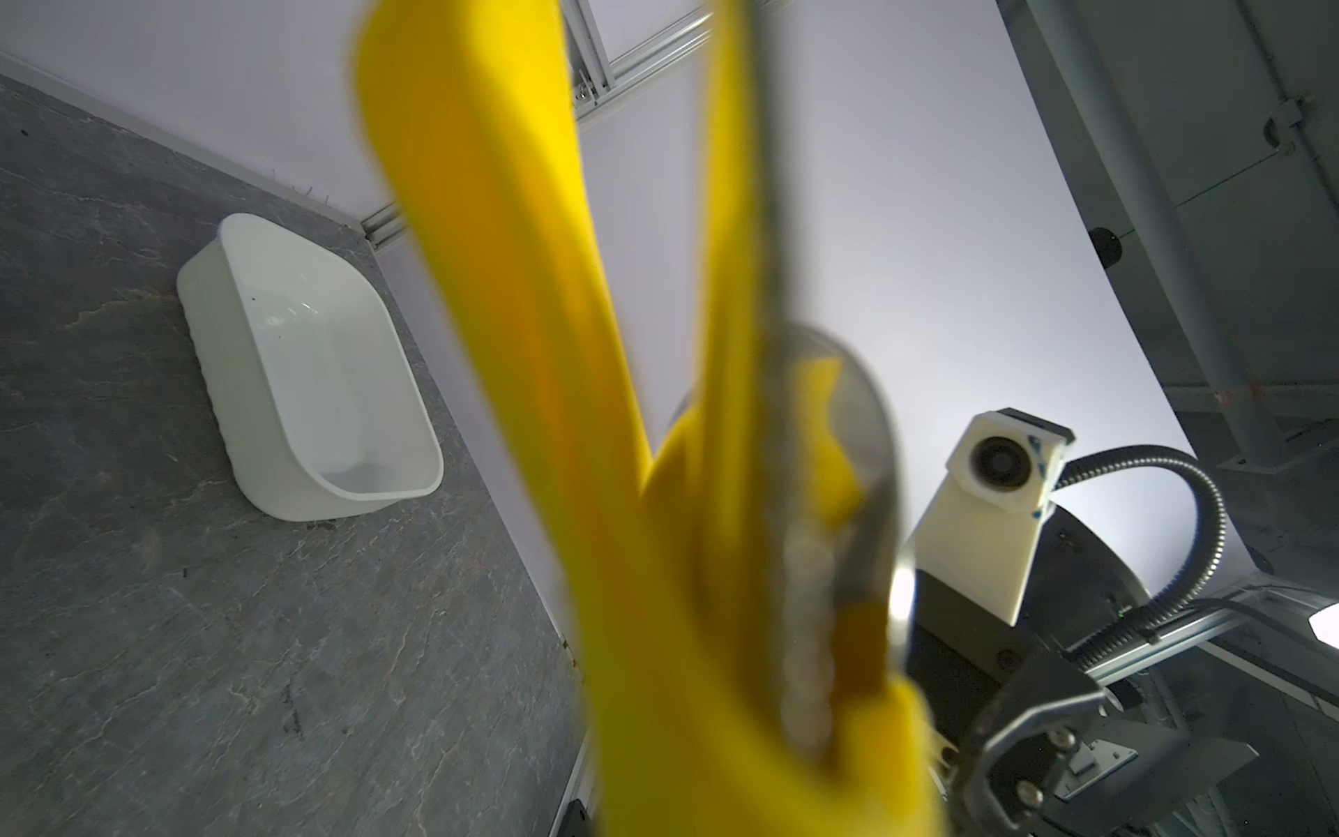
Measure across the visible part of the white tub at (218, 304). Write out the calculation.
Physical size ≈ 16.7 cm
Edge pixels: (208, 393), (396, 333)
Apparent size = √((396 − 208)² + (393 − 333)²) = 197 px
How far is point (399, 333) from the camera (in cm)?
63.0
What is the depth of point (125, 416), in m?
0.298
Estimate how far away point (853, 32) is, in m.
0.661
